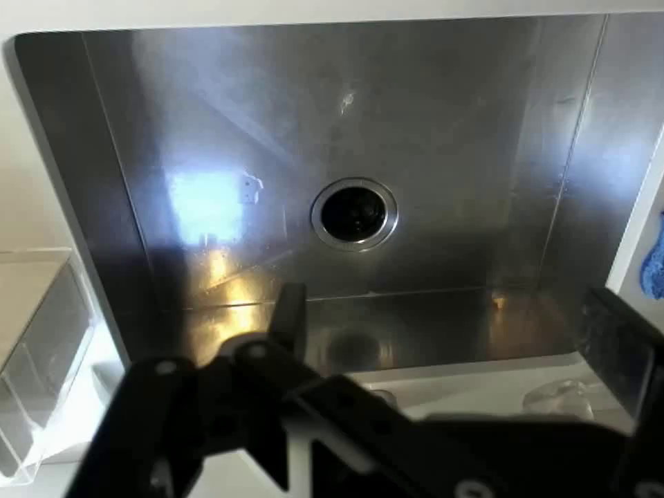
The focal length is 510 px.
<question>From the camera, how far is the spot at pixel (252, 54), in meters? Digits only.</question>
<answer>0.554</answer>
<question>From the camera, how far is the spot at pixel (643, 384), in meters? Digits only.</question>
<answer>0.125</answer>
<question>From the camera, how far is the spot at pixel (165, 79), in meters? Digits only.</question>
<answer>0.562</answer>
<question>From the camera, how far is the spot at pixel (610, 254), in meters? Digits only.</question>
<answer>0.579</answer>
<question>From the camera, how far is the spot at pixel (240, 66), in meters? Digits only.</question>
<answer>0.560</answer>
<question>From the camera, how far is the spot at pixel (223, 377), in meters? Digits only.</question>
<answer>0.113</answer>
